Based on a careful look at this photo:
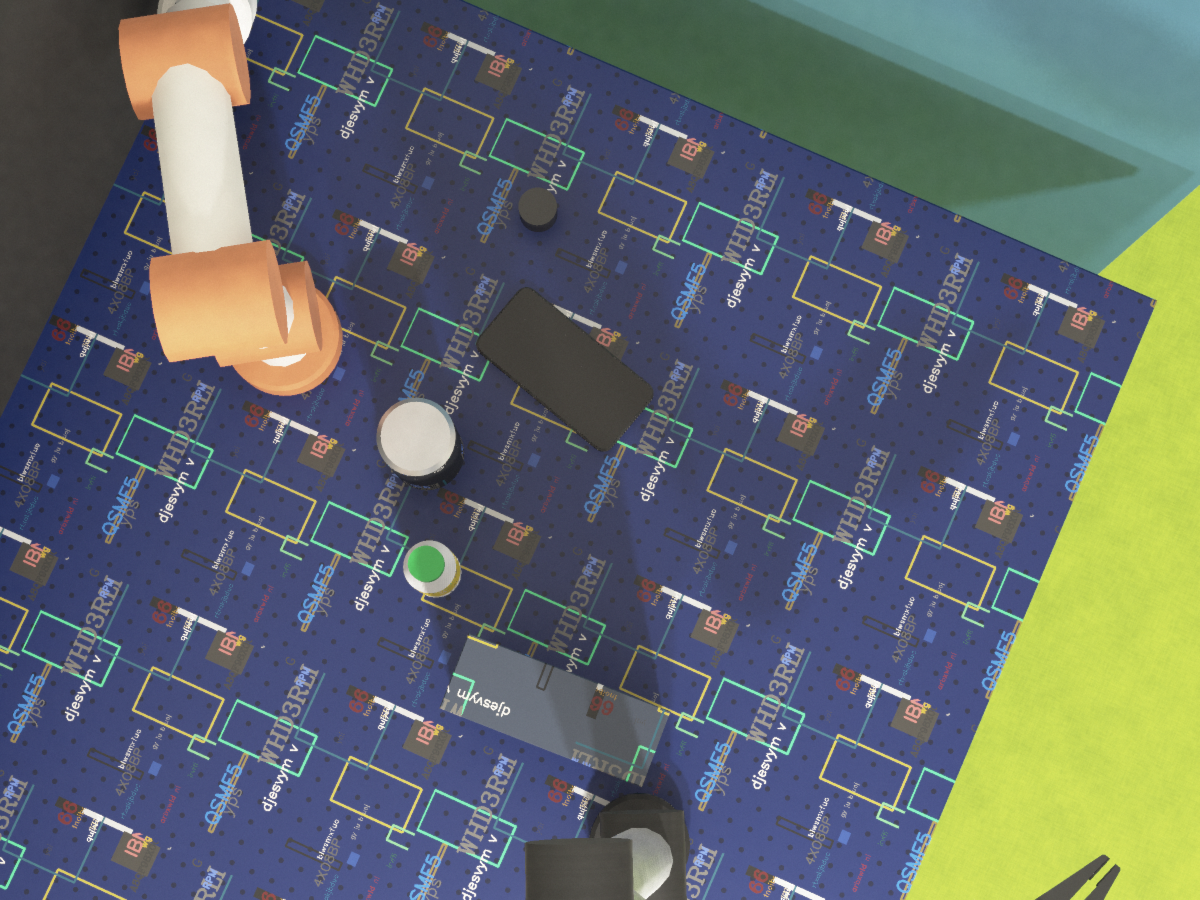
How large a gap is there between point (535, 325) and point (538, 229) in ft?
0.285

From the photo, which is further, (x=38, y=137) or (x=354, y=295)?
(x=354, y=295)

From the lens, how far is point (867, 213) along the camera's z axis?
6.268 ft

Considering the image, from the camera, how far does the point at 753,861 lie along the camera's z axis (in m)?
1.840

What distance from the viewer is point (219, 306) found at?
149.8 centimetres

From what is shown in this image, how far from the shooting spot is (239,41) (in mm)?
1640

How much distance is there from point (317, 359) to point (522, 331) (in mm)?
183

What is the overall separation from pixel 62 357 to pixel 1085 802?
4.903ft

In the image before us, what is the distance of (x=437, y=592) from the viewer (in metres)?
1.804

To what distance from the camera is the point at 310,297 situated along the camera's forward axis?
5.763ft

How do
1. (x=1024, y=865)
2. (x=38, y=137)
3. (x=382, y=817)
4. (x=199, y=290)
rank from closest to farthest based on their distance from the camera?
(x=199, y=290), (x=38, y=137), (x=382, y=817), (x=1024, y=865)

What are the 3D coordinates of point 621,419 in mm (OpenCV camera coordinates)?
(19, -27, 1879)

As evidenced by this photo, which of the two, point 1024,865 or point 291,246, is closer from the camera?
point 291,246

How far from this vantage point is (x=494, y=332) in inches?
74.37

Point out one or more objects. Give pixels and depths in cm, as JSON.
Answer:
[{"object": "box", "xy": [555, 710], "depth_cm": 164.9}, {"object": "phone", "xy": [564, 369], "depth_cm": 188.5}]

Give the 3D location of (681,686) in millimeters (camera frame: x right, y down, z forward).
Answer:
(72, 207, 1859)

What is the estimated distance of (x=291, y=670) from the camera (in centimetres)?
186.1

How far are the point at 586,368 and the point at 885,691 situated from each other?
388 millimetres
